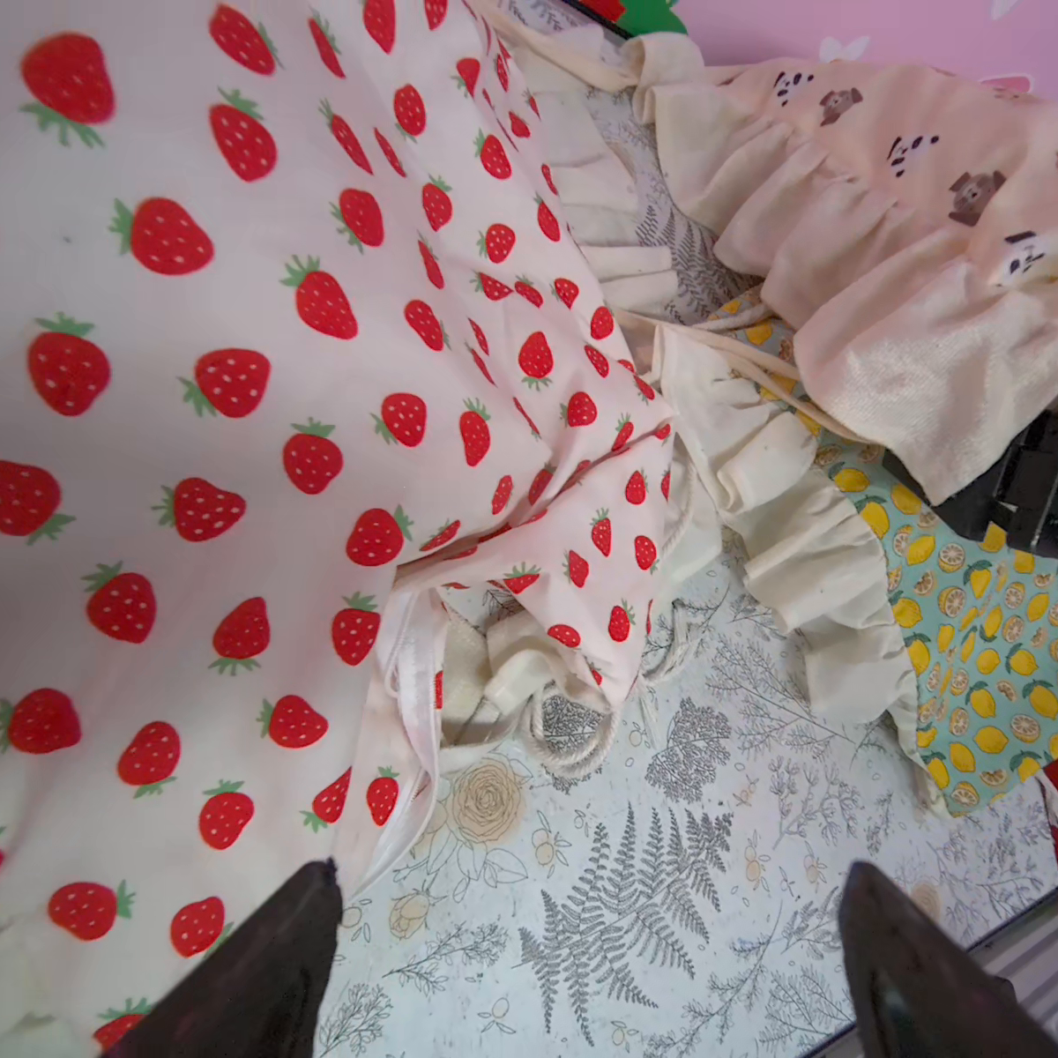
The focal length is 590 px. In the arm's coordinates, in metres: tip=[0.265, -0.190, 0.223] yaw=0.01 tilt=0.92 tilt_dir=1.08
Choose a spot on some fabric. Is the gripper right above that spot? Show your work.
Fabric: at (313, 372)
Where the gripper would land: (372, 797)
Gap right in the image ≈ -0.047 m
Gap up in the image ≈ 0.112 m
Image right, in the arm's axes = (cos(yaw), sin(yaw)) = (cos(0.01), sin(0.01)) = (1.000, 0.010)
Image up, in the arm's axes = (-sin(yaw), cos(yaw)) = (-0.010, 1.000)
Move = gap right × image right + gap up × image up = -0.047 × (1.000, 0.010) + 0.112 × (-0.010, 1.000) = (-0.048, 0.112) m
Target = tip + move = (0.265, -0.190) + (-0.048, 0.112) = (0.217, -0.078) m
Length of the move = √((-0.048)² + 0.112²) = 0.122 m
Lined up (within 0.02 m)? 0.122 ≥ 0.02, so no
